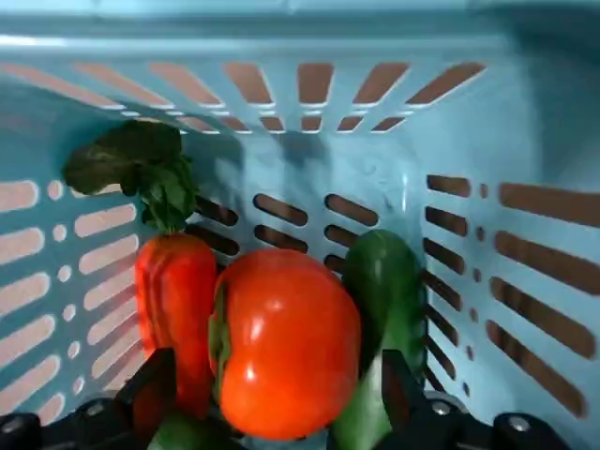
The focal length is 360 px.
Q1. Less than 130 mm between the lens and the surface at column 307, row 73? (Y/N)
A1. Y.

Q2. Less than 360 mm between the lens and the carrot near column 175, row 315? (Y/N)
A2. Y.

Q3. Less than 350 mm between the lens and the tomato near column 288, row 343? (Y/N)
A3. Y.

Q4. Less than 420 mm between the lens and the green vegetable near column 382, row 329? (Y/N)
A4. Y.

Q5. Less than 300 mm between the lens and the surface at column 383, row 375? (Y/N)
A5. Y.

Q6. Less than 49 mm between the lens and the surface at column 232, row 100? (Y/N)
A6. N.

